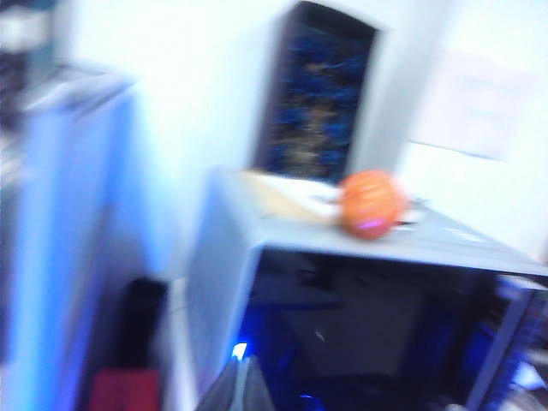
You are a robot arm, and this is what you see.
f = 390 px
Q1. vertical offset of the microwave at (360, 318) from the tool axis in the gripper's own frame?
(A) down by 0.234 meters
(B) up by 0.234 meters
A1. A

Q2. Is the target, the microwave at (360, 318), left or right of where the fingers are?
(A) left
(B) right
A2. B

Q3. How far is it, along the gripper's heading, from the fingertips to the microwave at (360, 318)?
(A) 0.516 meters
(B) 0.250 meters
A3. B

